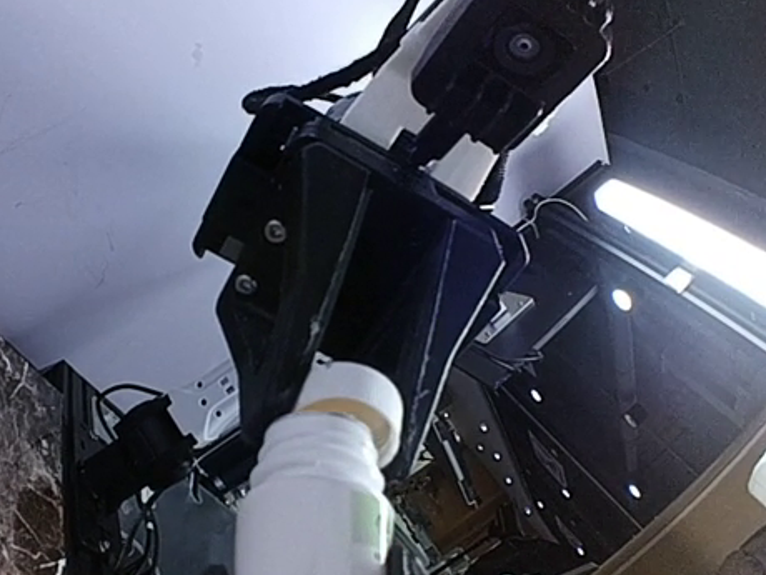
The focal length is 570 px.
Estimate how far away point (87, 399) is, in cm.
73.9
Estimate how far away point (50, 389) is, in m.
0.662
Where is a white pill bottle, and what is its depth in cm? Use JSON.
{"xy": [315, 524], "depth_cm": 8.7}
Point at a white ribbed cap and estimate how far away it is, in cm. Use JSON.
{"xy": [355, 387], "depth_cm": 11.3}
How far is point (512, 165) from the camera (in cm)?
86.1
